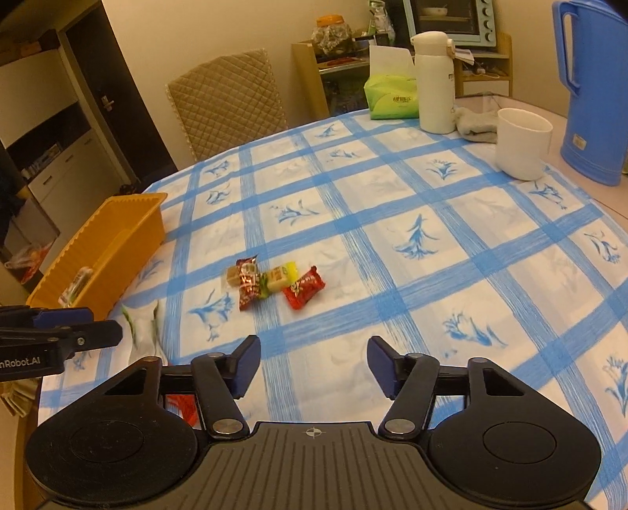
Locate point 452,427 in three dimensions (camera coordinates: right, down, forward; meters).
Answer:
(0.031, 0.034, 0.053)

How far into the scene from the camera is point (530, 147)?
277 millimetres

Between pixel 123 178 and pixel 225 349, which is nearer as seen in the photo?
pixel 225 349

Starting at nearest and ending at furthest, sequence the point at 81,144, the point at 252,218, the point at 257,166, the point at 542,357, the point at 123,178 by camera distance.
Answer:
the point at 542,357 < the point at 252,218 < the point at 257,166 < the point at 81,144 < the point at 123,178

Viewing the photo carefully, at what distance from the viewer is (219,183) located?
1.629 ft

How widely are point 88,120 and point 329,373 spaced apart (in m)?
3.352

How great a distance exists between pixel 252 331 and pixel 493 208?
306 millimetres

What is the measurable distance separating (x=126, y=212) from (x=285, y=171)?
0.300m

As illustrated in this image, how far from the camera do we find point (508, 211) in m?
0.291

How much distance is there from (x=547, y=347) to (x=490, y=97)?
68.3 centimetres

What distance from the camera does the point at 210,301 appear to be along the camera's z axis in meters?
0.308

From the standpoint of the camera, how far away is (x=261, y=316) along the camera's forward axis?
11.01 inches

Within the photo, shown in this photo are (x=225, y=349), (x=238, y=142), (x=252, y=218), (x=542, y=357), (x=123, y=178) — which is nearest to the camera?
(x=542, y=357)

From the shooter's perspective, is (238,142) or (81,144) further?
(81,144)

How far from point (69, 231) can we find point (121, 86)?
158.3 centimetres

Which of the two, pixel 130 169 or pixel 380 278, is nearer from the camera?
pixel 380 278

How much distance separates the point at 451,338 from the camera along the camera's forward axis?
0.714 ft

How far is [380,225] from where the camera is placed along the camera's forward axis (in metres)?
0.324

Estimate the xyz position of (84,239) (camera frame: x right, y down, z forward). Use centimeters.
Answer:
(-42.2, -5.9, 41.8)

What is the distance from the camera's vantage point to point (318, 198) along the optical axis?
0.387 meters

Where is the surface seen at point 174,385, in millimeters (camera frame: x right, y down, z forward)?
(-45, 37, 82)

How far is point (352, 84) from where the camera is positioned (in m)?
1.191

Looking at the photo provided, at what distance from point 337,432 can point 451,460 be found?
0.081 ft
